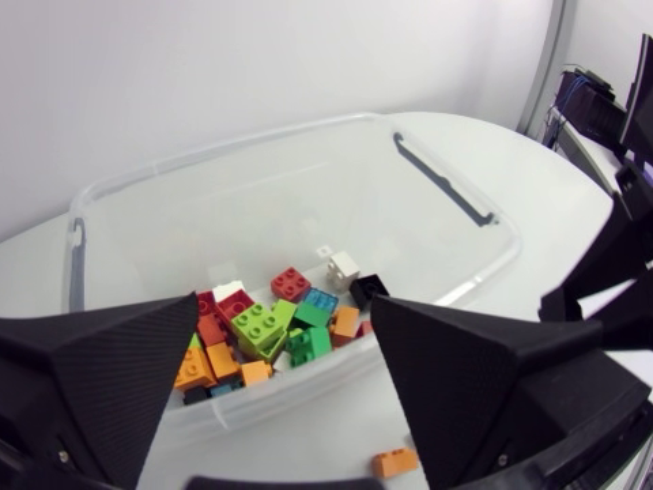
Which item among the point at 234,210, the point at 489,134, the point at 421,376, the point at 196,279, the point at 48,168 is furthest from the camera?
the point at 489,134

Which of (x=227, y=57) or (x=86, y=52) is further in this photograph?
(x=227, y=57)

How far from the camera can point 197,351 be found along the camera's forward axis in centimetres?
24.0

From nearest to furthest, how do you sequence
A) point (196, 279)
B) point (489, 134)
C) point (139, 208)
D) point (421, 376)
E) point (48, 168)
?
point (421, 376) → point (139, 208) → point (196, 279) → point (48, 168) → point (489, 134)

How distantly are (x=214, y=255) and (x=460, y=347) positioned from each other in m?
0.254

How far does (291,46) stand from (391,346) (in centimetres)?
51.6

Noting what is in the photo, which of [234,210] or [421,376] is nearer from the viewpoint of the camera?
[421,376]

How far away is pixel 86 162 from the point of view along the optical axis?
0.369 meters

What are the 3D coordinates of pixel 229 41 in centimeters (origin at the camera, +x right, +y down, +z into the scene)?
(-14.1, -31.3, 38.2)

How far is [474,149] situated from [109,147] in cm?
71.7

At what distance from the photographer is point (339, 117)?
0.852 ft

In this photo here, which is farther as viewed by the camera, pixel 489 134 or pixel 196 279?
pixel 489 134

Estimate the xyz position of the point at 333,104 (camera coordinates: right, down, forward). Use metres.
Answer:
(0.022, -0.288, 0.589)

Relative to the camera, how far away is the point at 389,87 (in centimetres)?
64.2

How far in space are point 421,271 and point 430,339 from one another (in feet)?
0.761

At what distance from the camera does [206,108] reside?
1.448 ft

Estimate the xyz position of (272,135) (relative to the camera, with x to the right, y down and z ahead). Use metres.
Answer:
(-0.042, -0.089, 0.235)

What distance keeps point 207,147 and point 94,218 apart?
105mm

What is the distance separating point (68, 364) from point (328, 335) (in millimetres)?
250

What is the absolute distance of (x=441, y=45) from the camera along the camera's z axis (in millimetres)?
631

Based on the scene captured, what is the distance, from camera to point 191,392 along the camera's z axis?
0.226 metres

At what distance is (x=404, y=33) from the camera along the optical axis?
0.549 metres

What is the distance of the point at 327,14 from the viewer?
1.419 feet
